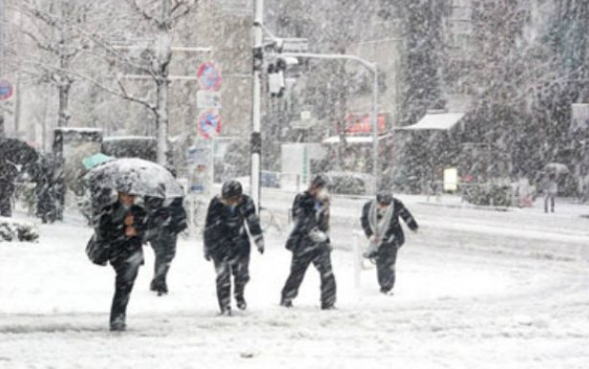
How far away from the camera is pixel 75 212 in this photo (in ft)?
88.6

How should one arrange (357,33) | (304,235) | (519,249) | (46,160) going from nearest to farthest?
(304,235)
(519,249)
(46,160)
(357,33)

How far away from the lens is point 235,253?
1092 centimetres

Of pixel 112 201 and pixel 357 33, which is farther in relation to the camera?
pixel 357 33

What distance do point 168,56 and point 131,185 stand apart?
10953 mm

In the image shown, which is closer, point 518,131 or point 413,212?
point 413,212

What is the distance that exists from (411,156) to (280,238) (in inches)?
1091

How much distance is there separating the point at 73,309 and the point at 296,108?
48.8 meters

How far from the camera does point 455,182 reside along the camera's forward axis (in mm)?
42329

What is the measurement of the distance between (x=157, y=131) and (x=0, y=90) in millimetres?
4928

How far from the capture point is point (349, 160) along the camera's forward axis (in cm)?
5262

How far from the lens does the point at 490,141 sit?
4623cm

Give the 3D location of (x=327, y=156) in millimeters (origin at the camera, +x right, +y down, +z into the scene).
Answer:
(1990, -1678, 55776)

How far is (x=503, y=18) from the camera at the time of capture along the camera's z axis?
1707 inches

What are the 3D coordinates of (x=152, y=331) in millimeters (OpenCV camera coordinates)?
(-1462, 1506, 9629)

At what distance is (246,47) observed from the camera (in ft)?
200

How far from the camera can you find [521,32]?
150ft

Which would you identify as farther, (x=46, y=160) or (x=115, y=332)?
(x=46, y=160)

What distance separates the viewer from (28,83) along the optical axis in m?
34.5

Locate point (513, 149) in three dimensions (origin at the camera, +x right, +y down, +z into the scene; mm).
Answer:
(10673, -1701, 45696)

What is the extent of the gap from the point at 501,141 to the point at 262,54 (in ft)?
92.8

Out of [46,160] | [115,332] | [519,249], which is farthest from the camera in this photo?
[46,160]

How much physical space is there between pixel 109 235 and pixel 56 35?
810 inches
